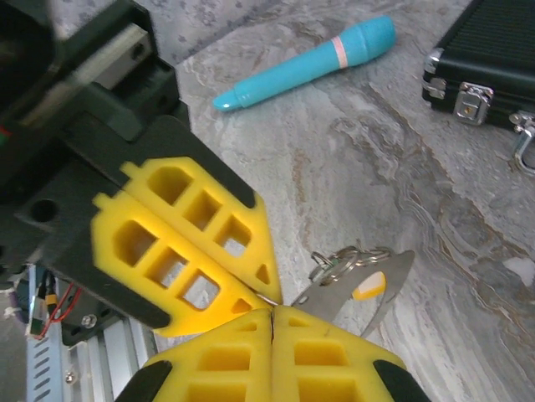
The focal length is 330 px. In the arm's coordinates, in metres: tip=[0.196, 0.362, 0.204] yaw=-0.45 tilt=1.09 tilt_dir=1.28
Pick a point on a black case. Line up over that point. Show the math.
Black case: pixel (480, 67)
Going straight down, the gripper lands at: (347, 389)
Error right in the image ≈ 0.152 m
Error up in the image ≈ 0.222 m
Image right, in the arm's axes = (cos(yaw), sin(yaw)) = (cos(-0.45), sin(-0.45)) = (0.900, -0.435)
Image up, in the arm's axes = (-sin(yaw), cos(yaw)) = (0.435, 0.900)
Move = error right × image right + error up × image up = 0.152 × (0.900, -0.435) + 0.222 × (0.435, 0.900) = (0.233, 0.134) m
Target = tip + move = (0.196, 0.362) + (0.233, 0.134) = (0.429, 0.496) m
Distance to move = √(0.233² + 0.134²) = 0.269 m
Lined up to begin with (within 0.02 m)? 0.269 ≥ 0.02, so no
